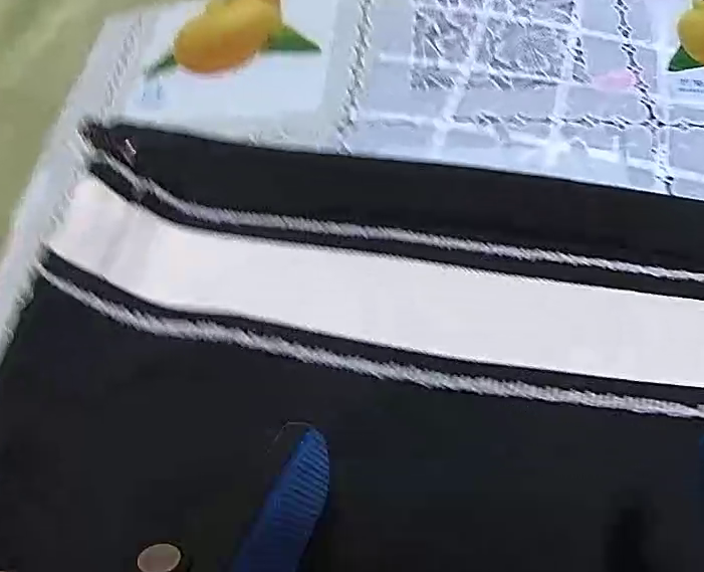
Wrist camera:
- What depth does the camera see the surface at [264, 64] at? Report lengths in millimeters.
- Approximately 261 mm
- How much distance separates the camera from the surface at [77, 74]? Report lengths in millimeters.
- Approximately 283 mm
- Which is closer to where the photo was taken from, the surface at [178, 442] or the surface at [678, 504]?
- The surface at [678, 504]
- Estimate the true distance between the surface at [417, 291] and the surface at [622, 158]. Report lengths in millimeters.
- Approximately 102 mm
